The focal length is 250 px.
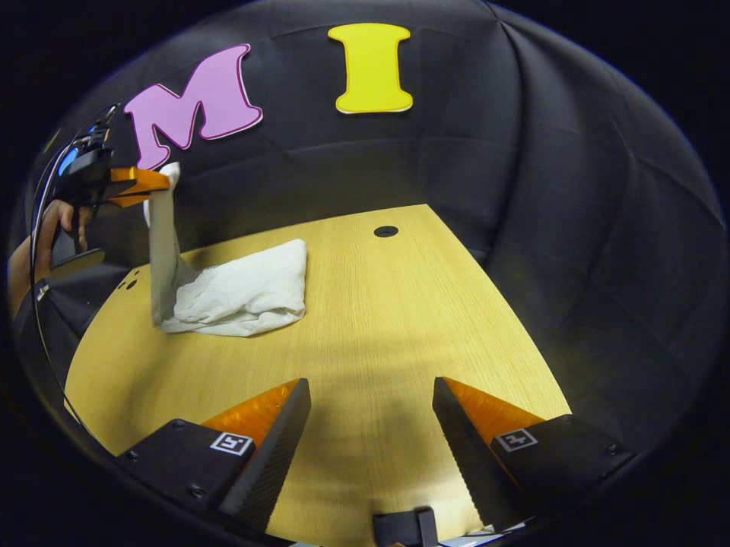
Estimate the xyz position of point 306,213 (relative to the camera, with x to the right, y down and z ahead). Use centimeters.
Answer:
(-15.7, -18.6, 62.5)

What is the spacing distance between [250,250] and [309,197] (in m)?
0.217

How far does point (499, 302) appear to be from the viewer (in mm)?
313

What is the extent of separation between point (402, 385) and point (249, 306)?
0.261 meters

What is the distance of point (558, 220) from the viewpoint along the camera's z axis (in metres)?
0.427

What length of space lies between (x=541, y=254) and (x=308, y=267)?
22.04 inches

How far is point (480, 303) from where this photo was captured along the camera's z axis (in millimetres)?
321

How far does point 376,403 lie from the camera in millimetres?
227

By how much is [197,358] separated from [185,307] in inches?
4.46

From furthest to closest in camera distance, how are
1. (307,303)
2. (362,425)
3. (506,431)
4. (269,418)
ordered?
(307,303), (362,425), (269,418), (506,431)

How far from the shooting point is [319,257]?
50.0 cm

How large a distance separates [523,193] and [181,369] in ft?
2.756

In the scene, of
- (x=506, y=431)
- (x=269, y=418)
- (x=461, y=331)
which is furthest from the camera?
(x=461, y=331)

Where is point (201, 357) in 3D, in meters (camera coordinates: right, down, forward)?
(-0.268, 0.153, 0.308)

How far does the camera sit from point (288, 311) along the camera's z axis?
34.8 centimetres

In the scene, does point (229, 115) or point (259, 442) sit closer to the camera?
point (259, 442)

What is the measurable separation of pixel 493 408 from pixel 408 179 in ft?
2.011

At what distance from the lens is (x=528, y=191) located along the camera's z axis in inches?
18.64

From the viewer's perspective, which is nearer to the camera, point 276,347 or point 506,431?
point 506,431

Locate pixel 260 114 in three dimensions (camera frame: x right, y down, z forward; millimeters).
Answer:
(-221, -382, 371)

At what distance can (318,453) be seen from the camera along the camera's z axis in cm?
17.9

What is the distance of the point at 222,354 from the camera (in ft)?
1.021
